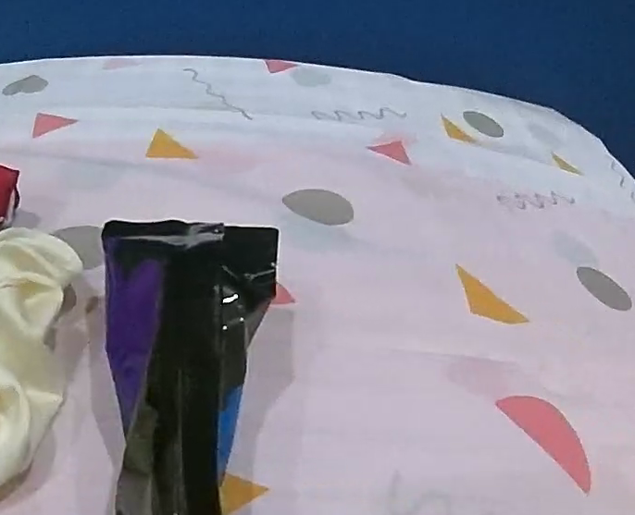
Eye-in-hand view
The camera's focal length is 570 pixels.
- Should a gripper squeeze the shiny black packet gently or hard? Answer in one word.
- Gently
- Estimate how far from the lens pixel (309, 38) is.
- about 422 mm
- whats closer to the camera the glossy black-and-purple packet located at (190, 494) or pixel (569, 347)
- the glossy black-and-purple packet located at (190, 494)
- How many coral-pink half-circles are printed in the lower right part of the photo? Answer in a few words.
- Just one
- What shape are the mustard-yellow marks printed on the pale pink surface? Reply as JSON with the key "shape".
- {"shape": "triangle"}
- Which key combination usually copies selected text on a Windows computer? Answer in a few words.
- Ctrl and C
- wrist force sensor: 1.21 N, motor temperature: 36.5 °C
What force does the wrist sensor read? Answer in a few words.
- 1.21 N
